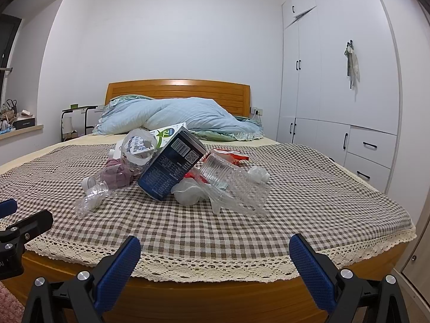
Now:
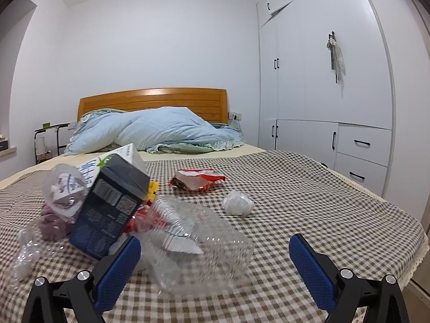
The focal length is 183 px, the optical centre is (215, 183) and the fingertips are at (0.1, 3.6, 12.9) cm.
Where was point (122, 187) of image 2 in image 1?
[191, 144]
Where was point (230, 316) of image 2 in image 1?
[254, 228]
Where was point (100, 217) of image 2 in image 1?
[171, 164]
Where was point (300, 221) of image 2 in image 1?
[304, 192]
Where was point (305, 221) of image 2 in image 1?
[307, 192]
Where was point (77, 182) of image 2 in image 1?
[143, 144]
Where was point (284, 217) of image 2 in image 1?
[291, 188]
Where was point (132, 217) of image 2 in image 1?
[193, 166]
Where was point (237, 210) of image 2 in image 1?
[257, 178]
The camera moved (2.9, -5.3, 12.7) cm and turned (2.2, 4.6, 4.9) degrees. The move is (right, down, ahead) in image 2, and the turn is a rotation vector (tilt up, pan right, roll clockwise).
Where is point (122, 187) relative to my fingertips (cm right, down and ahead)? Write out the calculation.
Match in image 1: (191, 144)
Lens distortion: too large to triangulate
Depth ≈ 17.8 cm
Right of the camera ≈ -10.0 cm
Down from the camera ≈ 0.4 cm
From the fingertips = (right, down, depth) - fingertips = (-10.0, 0.4, 17.8) - (0.1, 3.6, 12.9) = (-10.1, -3.2, 4.9) cm
If I closed now, would that point be between the fingertips? no
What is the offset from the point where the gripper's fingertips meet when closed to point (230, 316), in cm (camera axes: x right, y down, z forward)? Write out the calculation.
Match in image 1: (254, 228)
Lens distortion: too large to triangulate
Depth ≈ 14.3 cm
Right of the camera ≈ 1.5 cm
Down from the camera ≈ 12.9 cm
From the fingertips = (right, down, depth) - fingertips = (1.5, 12.9, 14.3) - (0.1, 3.6, 12.9) = (1.4, 9.3, 1.4) cm
If I closed now, would that point be between the fingertips? no
